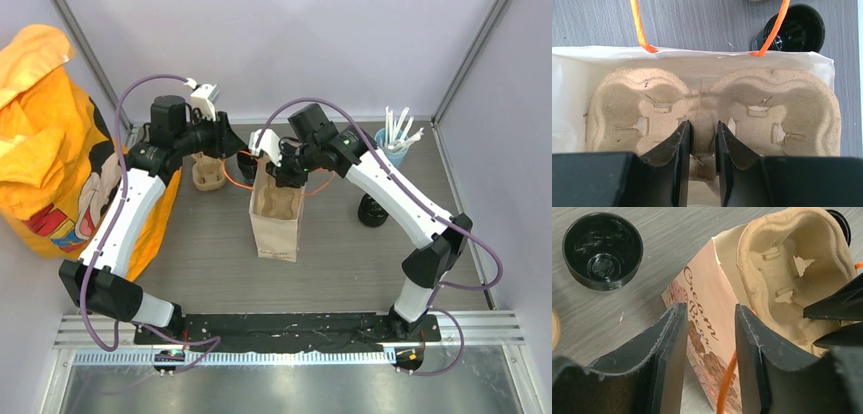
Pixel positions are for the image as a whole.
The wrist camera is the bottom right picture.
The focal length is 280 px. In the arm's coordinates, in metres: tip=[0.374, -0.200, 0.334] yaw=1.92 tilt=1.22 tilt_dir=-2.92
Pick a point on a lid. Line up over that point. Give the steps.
Lid: at (602, 249)
Where the gripper would land: (644, 346)
Error right in the picture ≈ -0.074 m
Error up in the picture ≈ 0.132 m
Picture right, in the arm's axes = (cos(yaw), sin(yaw)) = (cos(1.92), sin(1.92)) = (-0.342, 0.940)
Picture up, in the arm's axes = (-sin(yaw), cos(yaw)) = (-0.940, -0.342)
Move = error right × picture right + error up × picture up = -0.074 × (-0.342, 0.940) + 0.132 × (-0.940, -0.342) = (-0.099, -0.115) m
Goal = tip + move = (0.374, -0.200) + (-0.099, -0.115) = (0.275, -0.315) m
Length of the move = √((-0.099)² + (-0.115)²) = 0.152 m
Lined up before moving (within 0.02 m)? 0.152 ≥ 0.02, so no
